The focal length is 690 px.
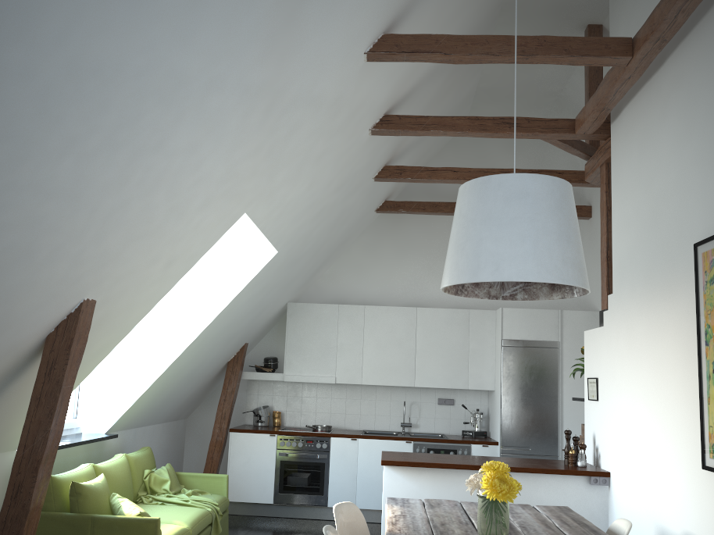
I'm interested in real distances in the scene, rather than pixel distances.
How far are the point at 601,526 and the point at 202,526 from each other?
2967mm

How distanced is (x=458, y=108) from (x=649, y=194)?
11.8 ft

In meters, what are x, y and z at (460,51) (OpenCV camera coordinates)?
(0.63, -1.32, 4.26)

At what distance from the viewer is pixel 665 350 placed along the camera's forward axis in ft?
13.7

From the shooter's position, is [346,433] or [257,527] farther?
[346,433]

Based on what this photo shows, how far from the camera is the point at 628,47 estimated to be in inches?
166

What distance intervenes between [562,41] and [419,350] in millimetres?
4350

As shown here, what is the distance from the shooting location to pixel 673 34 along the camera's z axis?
3.93m

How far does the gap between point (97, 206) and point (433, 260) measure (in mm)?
5828

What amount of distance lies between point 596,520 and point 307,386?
13.2 feet

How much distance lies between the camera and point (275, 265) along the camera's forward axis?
20.9ft

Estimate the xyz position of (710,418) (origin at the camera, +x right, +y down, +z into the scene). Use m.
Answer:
(1.78, 0.76, 3.51)

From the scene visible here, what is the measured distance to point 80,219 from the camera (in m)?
3.04

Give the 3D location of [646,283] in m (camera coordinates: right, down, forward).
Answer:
(1.88, 0.11, 4.53)

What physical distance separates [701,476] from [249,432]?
195 inches

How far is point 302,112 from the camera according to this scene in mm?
4201

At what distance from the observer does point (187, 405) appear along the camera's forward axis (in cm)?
778

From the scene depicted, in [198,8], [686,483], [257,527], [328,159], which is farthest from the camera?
[257,527]

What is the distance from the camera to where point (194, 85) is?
2.99 meters

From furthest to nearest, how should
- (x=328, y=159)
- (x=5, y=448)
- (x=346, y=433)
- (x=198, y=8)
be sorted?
(x=346, y=433) > (x=328, y=159) > (x=5, y=448) > (x=198, y=8)

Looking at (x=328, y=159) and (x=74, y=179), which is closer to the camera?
(x=74, y=179)

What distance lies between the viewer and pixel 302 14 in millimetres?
3306

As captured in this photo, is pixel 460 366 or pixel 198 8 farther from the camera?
pixel 460 366
